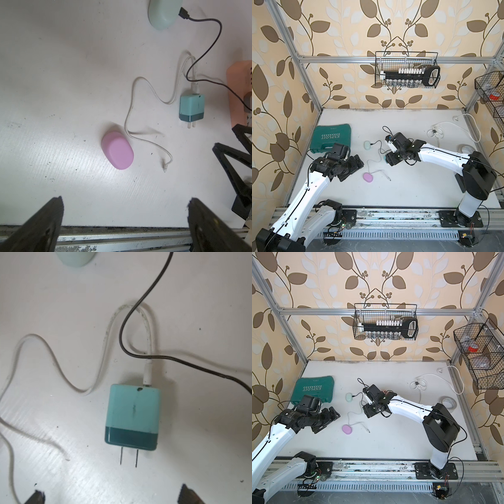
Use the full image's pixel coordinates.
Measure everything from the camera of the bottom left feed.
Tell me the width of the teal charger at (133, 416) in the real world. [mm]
Approximately 40 mm.
